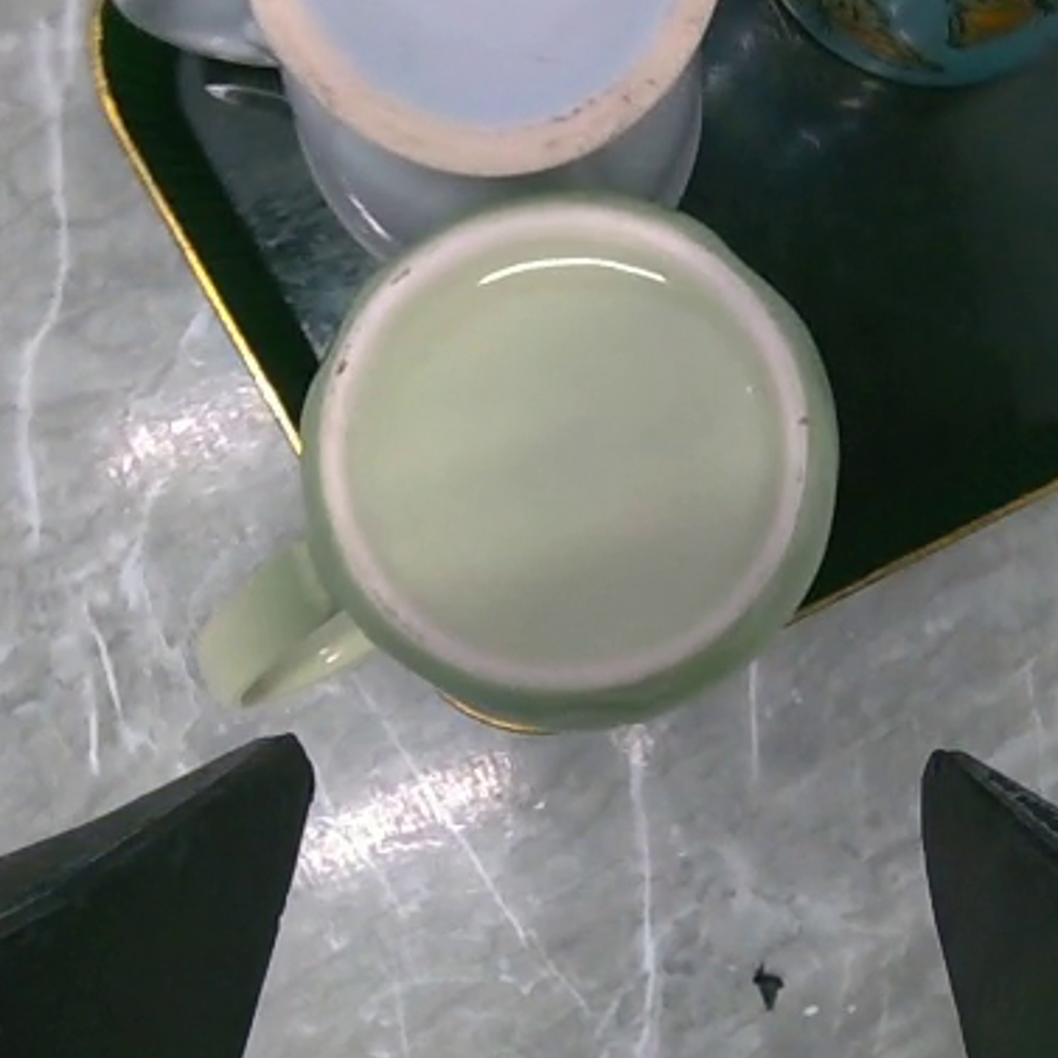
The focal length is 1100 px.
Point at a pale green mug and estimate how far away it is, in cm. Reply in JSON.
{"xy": [573, 430], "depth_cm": 15.8}
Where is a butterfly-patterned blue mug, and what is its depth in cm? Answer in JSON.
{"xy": [933, 23], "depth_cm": 20.7}
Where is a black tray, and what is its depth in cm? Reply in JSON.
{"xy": [1039, 268], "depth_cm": 25.7}
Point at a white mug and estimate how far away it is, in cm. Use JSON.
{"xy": [453, 88], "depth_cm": 14.9}
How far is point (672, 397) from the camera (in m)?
0.158
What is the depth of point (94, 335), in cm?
24.2
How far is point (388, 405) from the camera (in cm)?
15.7
